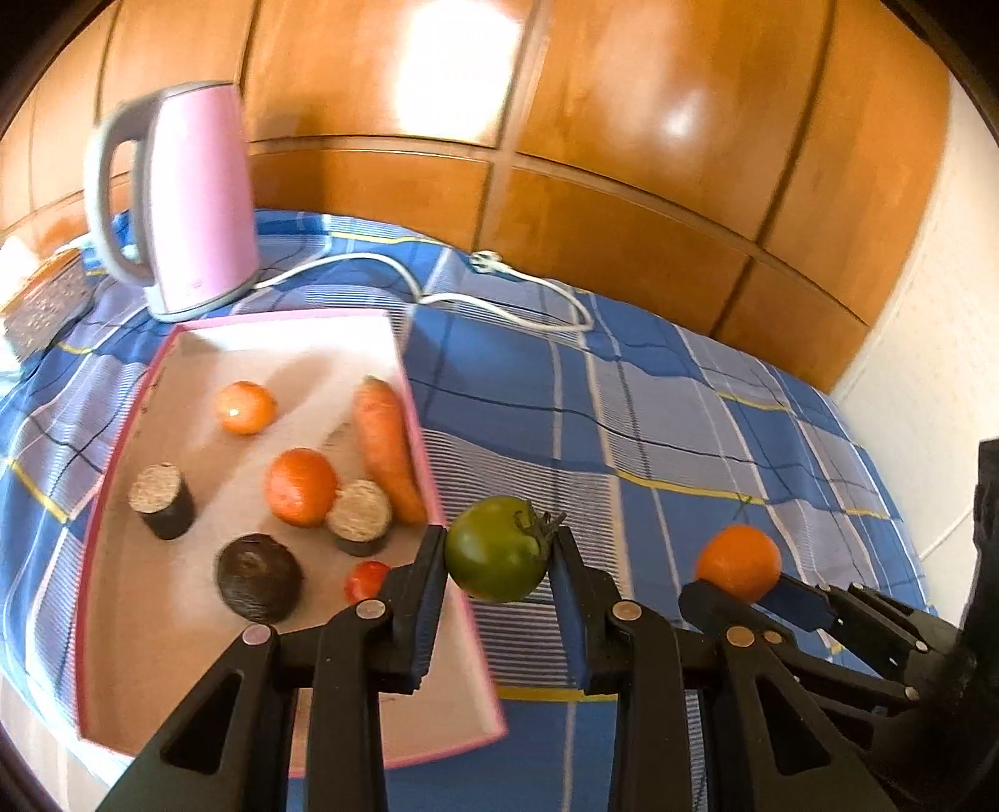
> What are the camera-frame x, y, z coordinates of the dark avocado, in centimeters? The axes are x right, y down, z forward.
(-10.1, 6.1, 13.2)
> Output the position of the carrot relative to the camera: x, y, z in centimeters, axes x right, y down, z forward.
(-5.9, 0.7, 20.1)
